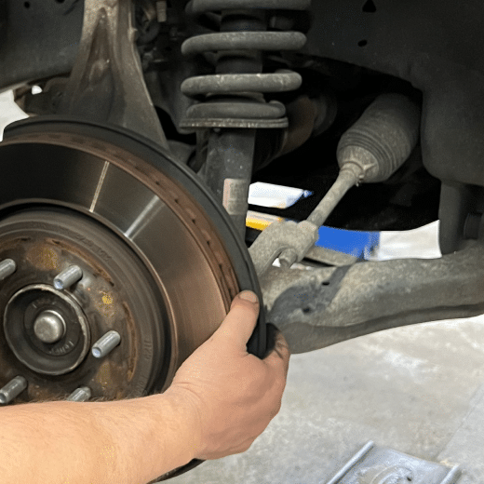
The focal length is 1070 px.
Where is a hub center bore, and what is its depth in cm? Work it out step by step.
Pixel: (47, 329)
Edges: (19, 290), (74, 368)
Span in the image = sqrt((74 - 19)^2 + (368 - 290)^2) = 95 px
True span ≈ 9.3 cm
Distance = focal length * true span / span in the image = 1070 * 9.3 / 95 = 104.7 cm
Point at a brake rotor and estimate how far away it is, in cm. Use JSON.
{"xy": [86, 235], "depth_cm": 100.7}
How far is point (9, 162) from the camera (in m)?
1.036
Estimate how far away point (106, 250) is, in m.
1.003
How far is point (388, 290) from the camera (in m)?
1.133
